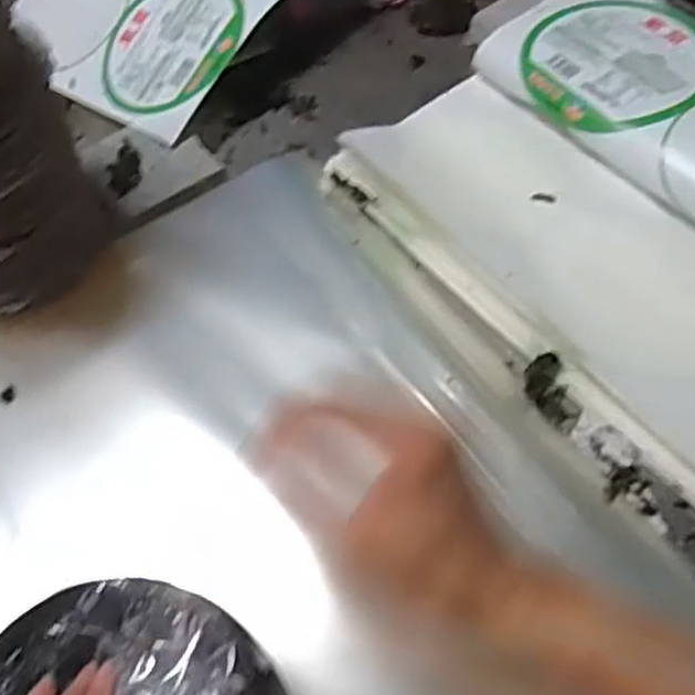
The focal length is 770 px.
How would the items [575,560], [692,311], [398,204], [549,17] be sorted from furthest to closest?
[549,17] → [398,204] → [692,311] → [575,560]

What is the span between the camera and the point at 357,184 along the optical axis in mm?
651

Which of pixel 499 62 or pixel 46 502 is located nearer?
pixel 46 502

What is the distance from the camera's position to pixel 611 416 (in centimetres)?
56.2

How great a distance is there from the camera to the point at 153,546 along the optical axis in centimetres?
55.2

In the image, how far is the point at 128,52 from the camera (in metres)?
0.727

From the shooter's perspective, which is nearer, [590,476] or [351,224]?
[590,476]

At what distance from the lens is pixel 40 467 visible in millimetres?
544

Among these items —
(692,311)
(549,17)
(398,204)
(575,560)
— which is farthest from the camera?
(549,17)

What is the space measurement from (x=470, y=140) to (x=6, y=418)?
1.457ft

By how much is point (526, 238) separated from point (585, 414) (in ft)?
0.500

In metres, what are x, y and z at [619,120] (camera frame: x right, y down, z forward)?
(0.227, -0.191, 0.654)

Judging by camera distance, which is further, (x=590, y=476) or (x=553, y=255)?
(x=553, y=255)

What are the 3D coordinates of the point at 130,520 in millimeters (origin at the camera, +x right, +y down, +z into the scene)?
(-155, 122, 553)

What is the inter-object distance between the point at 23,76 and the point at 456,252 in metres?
0.351

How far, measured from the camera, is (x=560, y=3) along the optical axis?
2.378ft

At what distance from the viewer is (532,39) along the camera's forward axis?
70.2 cm

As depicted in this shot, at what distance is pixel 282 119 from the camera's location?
72.8 centimetres

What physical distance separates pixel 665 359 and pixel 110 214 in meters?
0.445

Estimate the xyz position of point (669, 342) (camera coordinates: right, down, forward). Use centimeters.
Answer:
(23.0, -0.6, 58.1)

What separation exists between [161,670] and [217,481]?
0.561 ft

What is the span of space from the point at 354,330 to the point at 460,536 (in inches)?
11.43

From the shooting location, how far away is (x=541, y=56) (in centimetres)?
69.1
